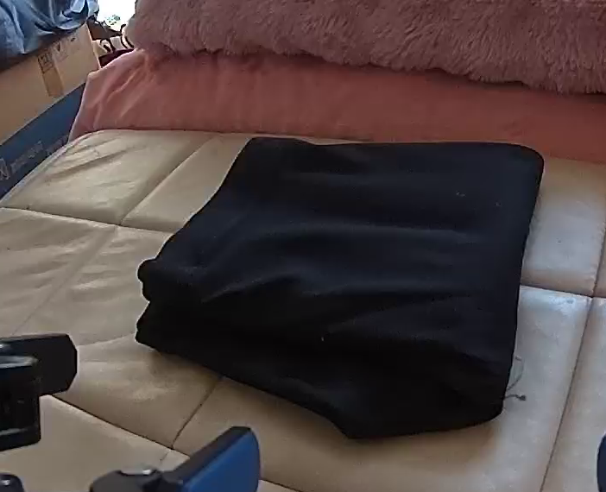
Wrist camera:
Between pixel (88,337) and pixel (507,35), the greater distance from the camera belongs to pixel (507,35).
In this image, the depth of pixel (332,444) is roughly 32.1 cm.
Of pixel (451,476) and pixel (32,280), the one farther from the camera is pixel (32,280).
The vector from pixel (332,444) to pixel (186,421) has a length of 9.3 cm.
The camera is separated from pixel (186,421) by 36.3 cm.
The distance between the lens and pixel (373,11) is 58.7 cm.
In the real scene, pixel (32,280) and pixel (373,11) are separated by 39.2 cm, point to point.
